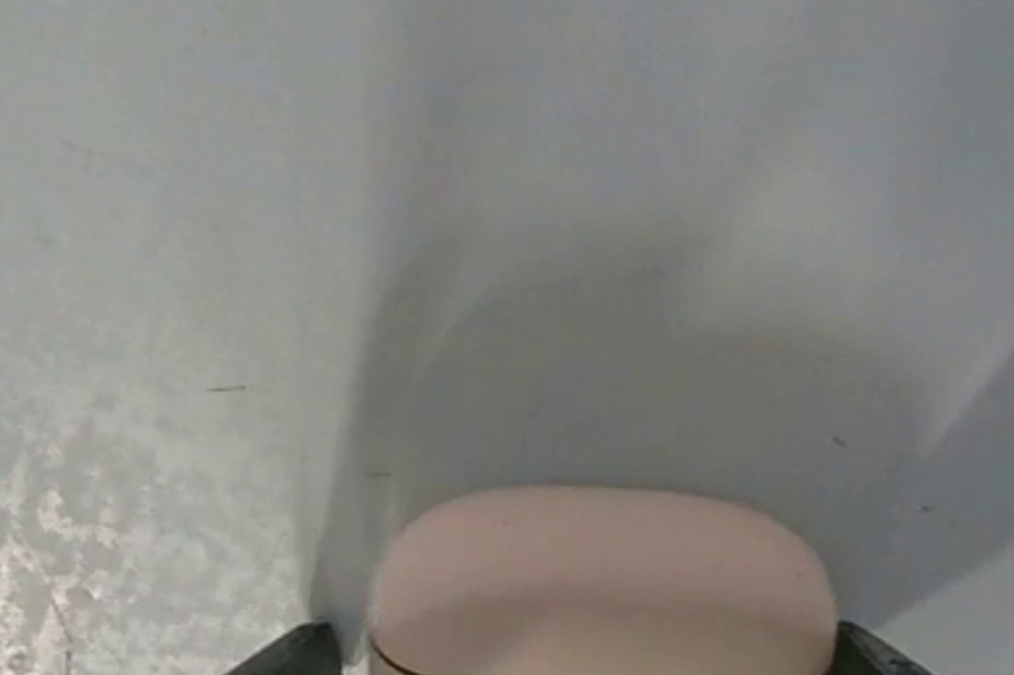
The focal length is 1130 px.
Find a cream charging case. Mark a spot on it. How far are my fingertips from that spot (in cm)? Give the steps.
Where the fingertips would meet: at (575, 639), depth: about 14.9 cm
Cream charging case: at (602, 650), depth: about 12.1 cm
Ahead = object depth - fingertip depth = 12.1 - 14.9 = -2.8 cm
Right of the fingertips: about 0.3 cm
Down from the fingertips: about -0.2 cm
Distance = sqrt(ahead^2 + right^2 + down^2) = sqrt((-2.8)^2 + 0.3^2 + (-0.2)^2) = 2.8 cm
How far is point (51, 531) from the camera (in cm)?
13.7
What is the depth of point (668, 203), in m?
0.11
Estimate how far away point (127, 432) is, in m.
0.13
